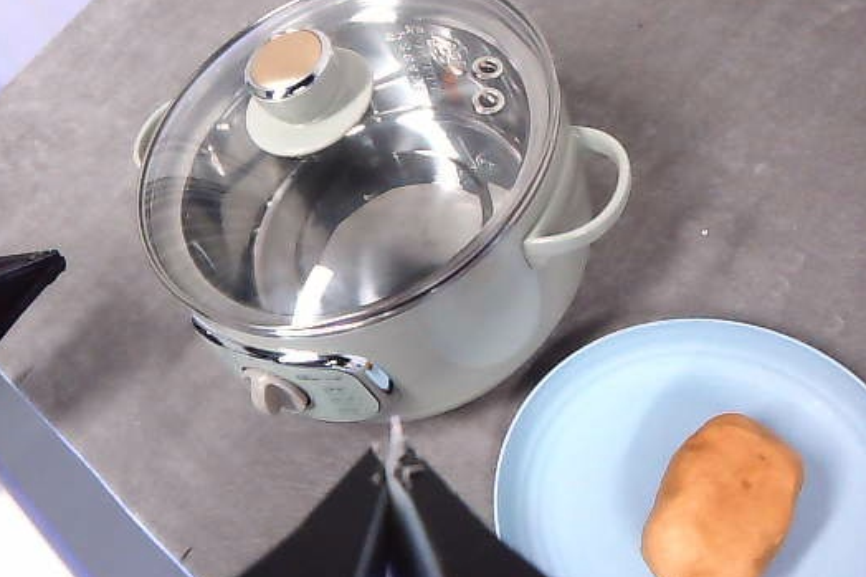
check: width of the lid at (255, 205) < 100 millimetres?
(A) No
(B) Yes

A

